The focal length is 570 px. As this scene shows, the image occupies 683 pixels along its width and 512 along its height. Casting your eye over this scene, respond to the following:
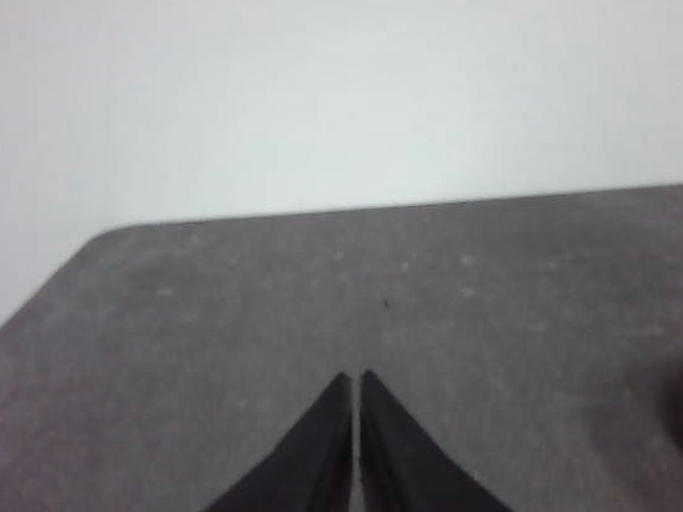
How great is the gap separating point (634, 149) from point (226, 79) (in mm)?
529

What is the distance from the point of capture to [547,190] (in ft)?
2.465

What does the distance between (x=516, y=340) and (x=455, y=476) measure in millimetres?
375

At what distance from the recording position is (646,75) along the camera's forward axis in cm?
70.4

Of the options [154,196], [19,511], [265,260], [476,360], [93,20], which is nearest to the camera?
[19,511]

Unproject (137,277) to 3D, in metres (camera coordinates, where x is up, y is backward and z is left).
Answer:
(-0.022, -0.583, 0.206)

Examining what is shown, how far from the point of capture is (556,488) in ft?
0.989

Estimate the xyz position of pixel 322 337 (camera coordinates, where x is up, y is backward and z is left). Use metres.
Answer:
(-0.066, -0.456, 0.015)

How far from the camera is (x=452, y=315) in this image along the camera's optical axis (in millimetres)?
477

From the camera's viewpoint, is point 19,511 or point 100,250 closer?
point 19,511

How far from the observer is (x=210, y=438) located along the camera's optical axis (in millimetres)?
356

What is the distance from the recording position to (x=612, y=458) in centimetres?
31.7

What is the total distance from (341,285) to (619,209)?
37.9 centimetres

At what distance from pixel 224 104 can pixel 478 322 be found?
416mm

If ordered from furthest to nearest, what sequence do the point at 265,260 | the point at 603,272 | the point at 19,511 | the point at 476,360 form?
the point at 265,260, the point at 603,272, the point at 476,360, the point at 19,511

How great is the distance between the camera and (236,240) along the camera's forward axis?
665mm

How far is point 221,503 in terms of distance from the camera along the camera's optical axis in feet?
0.251

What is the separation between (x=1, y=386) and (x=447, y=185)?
0.535m

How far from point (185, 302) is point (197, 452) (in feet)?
0.668

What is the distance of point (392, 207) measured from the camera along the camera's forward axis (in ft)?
2.435

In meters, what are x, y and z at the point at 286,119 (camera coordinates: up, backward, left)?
(0.169, -0.699, 0.067)

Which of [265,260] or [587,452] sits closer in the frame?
[587,452]

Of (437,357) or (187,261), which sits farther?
(187,261)
